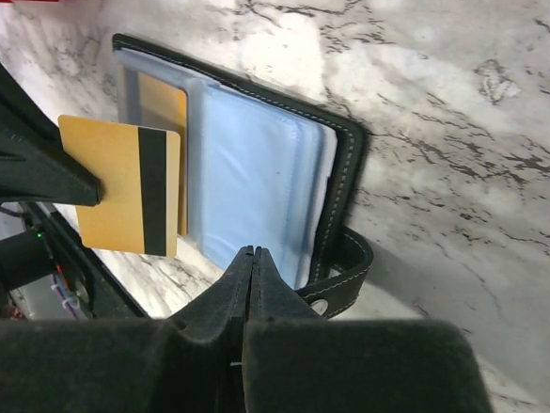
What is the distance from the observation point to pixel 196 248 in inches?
9.13

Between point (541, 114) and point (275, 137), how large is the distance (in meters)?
0.083

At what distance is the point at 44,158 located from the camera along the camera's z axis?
16.4 cm

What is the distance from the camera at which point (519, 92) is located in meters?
0.094

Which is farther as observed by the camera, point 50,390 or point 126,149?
point 126,149

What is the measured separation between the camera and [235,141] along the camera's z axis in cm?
15.7

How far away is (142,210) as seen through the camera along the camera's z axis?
196mm

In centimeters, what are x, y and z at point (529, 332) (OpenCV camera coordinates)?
(7.8, 3.9, 11.3)

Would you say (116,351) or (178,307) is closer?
(116,351)

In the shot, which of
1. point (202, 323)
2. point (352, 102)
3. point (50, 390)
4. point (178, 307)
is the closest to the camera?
point (50, 390)

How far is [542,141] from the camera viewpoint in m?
0.094

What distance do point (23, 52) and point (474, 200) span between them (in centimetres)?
37.6

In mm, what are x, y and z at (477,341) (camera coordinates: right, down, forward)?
(69, 46, 126)

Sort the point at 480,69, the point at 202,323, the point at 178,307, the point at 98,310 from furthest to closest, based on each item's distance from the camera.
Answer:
the point at 98,310
the point at 178,307
the point at 480,69
the point at 202,323

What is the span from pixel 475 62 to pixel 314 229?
0.078 meters

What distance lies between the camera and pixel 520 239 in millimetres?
106

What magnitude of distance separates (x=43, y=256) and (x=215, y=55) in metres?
0.406

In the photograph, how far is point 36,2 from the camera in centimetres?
26.5

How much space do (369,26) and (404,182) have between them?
50mm

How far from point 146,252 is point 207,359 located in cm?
18.2

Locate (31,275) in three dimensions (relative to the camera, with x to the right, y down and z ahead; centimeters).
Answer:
(-29.7, 8.4, 44.1)

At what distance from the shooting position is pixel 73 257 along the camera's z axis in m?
0.413

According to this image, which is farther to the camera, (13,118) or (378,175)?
(13,118)
